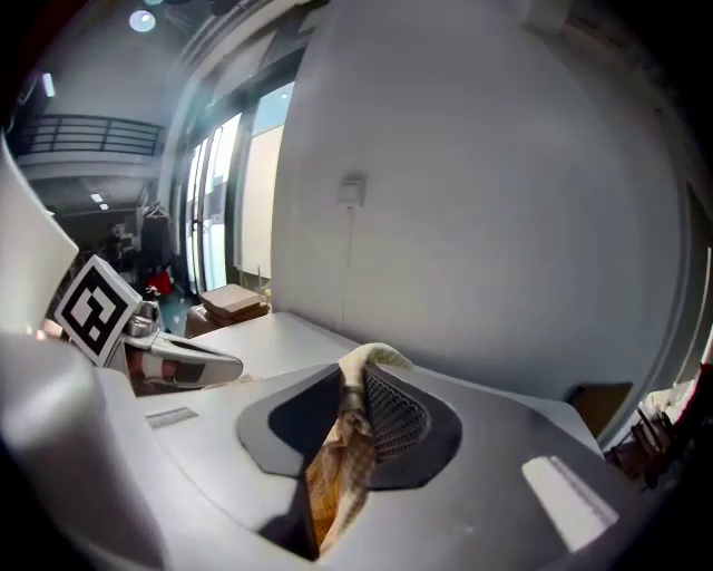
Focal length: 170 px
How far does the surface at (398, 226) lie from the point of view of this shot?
51.7 centimetres

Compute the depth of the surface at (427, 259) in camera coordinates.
49.8 centimetres

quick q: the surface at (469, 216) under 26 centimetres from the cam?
no

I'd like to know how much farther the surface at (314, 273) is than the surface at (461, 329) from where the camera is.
18.4 centimetres

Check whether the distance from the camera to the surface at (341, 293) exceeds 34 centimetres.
yes

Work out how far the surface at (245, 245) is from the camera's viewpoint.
129.4 centimetres

